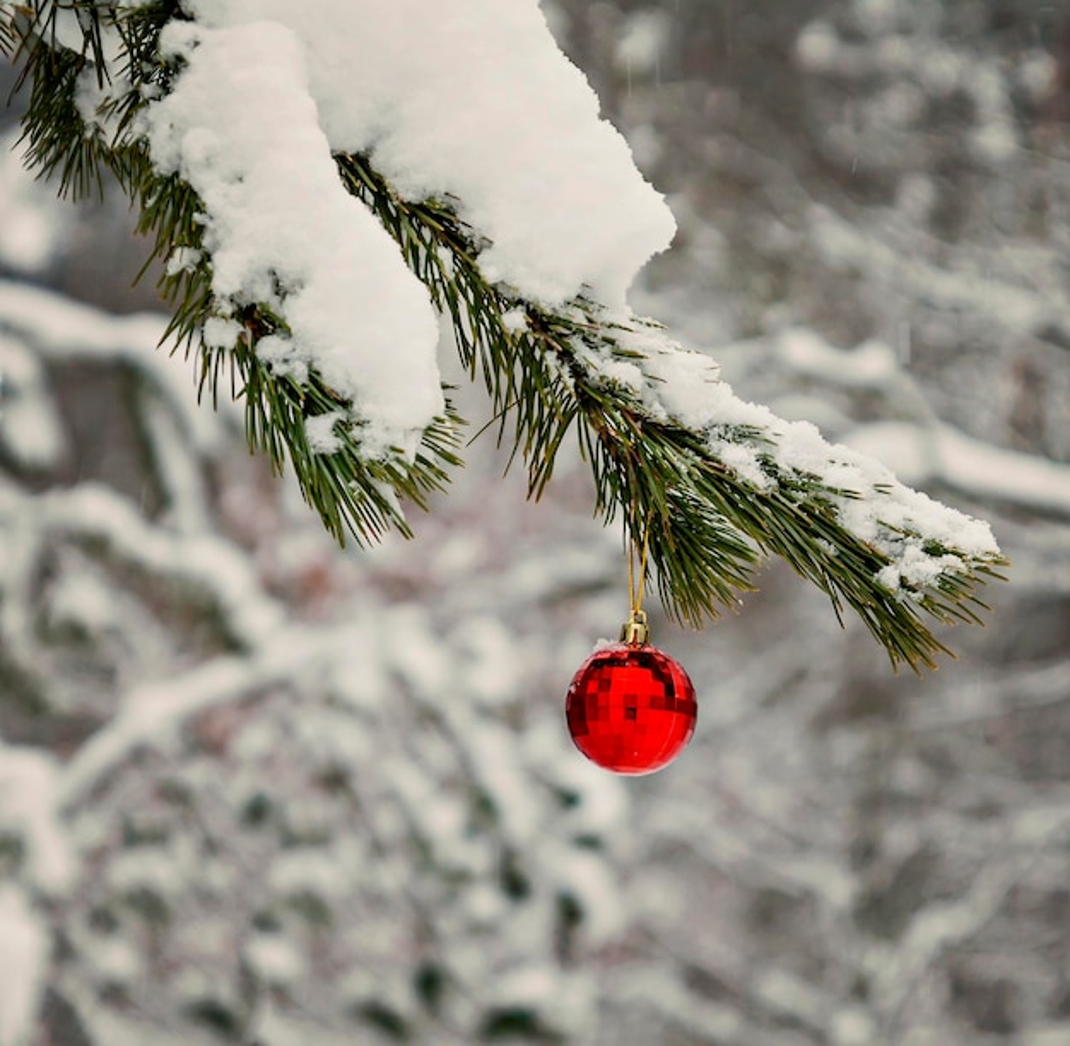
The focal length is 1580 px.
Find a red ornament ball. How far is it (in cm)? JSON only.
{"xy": [631, 708], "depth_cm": 73.7}
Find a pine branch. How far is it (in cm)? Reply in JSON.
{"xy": [662, 448], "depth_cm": 63.3}
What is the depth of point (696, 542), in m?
0.668
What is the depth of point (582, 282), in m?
0.638
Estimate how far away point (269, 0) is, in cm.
63.7
